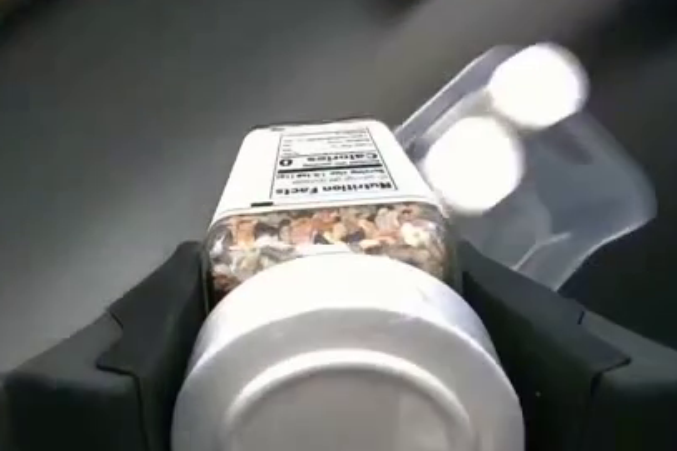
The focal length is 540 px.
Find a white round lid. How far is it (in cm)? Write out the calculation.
Location: (348, 378)
Edges: (193, 362), (496, 362)
Size in the image = 496 - 193 = 303 px
Actual size ≈ 3.8 cm
Depth = focal length * actual size / size in the image = 540 * 3.8 / 303 = 6.8 cm
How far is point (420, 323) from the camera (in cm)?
6.6
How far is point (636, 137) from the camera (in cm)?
43.9
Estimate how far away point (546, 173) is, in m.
0.381
